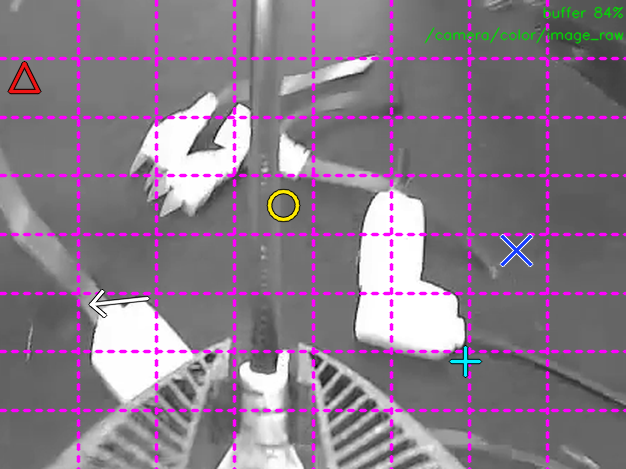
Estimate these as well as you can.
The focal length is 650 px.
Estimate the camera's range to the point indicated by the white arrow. 309 millimetres
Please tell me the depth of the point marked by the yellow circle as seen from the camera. 355 millimetres
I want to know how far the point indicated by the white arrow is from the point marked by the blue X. 234 millimetres
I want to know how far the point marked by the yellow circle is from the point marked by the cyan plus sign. 127 millimetres
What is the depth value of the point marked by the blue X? 375 millimetres
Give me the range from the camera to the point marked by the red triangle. 354 millimetres
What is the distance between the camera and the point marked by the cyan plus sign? 338 millimetres
